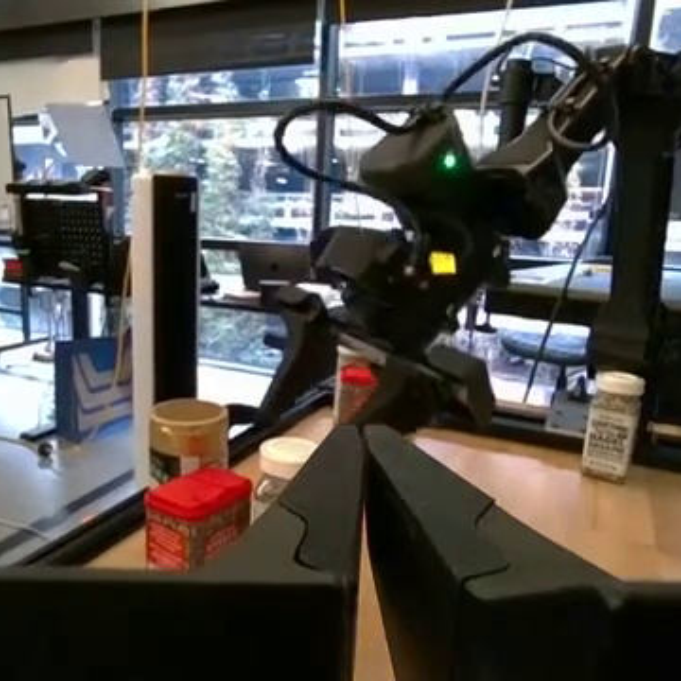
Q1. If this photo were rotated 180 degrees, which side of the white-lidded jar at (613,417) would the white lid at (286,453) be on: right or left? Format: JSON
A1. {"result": "right"}

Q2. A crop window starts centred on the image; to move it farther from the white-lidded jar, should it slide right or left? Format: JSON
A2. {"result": "left"}

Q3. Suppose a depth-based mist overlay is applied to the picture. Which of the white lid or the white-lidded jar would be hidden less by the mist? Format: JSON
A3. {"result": "the white lid"}

